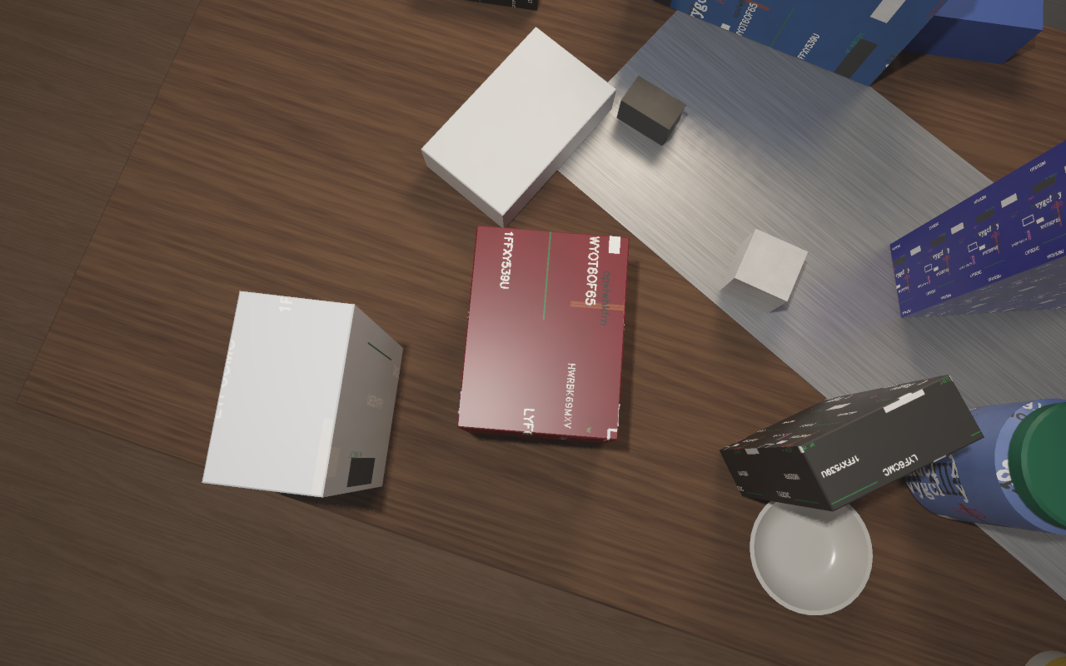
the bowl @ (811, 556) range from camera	508mm
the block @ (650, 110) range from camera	542mm
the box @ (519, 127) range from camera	534mm
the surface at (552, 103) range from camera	538mm
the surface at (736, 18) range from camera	568mm
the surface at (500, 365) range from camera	447mm
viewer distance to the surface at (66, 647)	1210mm
